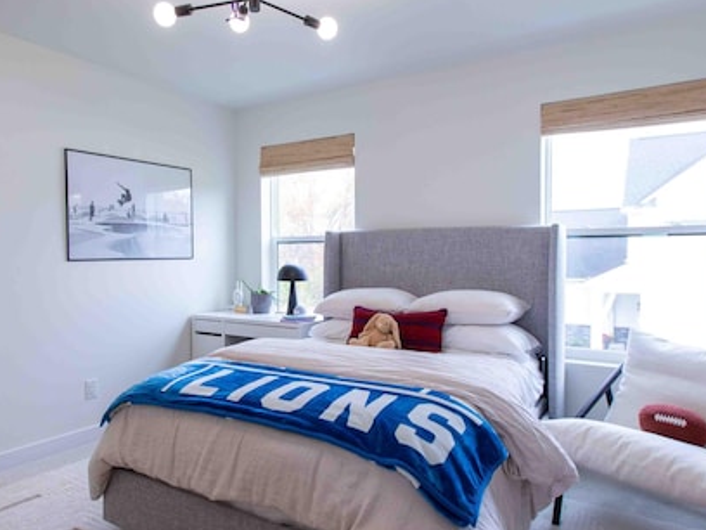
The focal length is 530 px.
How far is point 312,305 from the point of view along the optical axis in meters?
4.24

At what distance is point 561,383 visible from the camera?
3083 millimetres

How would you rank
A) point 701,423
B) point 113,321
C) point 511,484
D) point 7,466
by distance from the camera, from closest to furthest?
point 511,484 → point 701,423 → point 7,466 → point 113,321

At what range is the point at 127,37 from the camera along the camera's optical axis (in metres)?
2.95

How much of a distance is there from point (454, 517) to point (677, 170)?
8.14 ft

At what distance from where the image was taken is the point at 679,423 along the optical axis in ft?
7.93

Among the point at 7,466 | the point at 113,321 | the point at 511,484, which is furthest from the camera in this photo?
the point at 113,321

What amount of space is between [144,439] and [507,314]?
1941mm

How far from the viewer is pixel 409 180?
3728 mm

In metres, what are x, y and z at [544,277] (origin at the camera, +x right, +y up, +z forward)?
(1.10, -0.08, 3.17)

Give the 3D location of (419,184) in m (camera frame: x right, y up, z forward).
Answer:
(0.45, 0.55, 3.69)

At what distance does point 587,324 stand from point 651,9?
67.4 inches

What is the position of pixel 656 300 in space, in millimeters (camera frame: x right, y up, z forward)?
(1680, -201, 3088)

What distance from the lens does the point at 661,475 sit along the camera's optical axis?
6.90ft

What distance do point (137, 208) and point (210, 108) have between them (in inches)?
45.0

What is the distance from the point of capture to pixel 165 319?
12.8 ft

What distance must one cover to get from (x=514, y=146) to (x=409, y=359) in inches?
65.0

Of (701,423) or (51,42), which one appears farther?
(51,42)

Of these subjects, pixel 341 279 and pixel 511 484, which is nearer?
pixel 511 484

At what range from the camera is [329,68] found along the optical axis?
355 cm

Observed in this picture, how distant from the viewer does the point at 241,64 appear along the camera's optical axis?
3.42m

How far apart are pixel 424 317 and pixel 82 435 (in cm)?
231

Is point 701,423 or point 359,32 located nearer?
point 701,423
